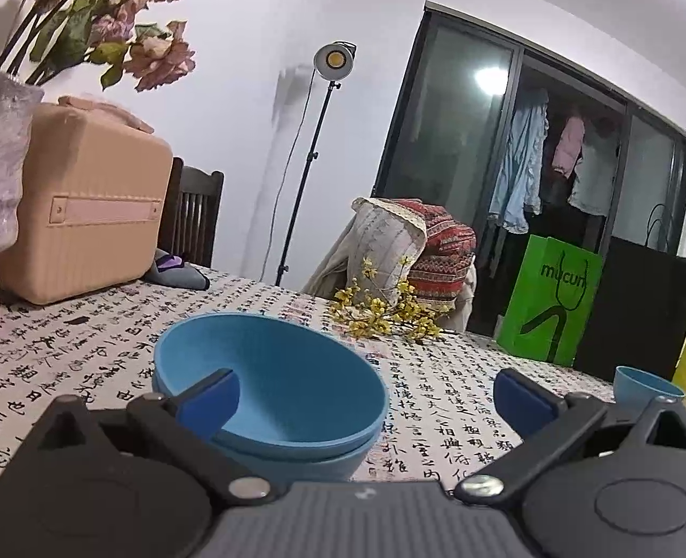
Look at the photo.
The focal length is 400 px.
Q: Camera distance of the spot at 263,306?
A: around 73.5 cm
Q: Camera distance of the spot at 125,371?
A: around 34.7 cm
Q: Camera distance of the spot at 151,210?
A: around 60.3 cm
Q: Camera distance of the spot at 574,315?
A: around 82.5 cm
Q: Camera distance of the spot at 436,359?
A: around 68.1 cm
Q: Camera distance of the spot at 127,141?
A: around 47.5 cm
Q: How far back from the lens is the spot at 338,257?
A: around 149.0 cm
Q: Measure how far the spot at 338,257 and the spot at 125,371 are from each other.
A: around 117.3 cm
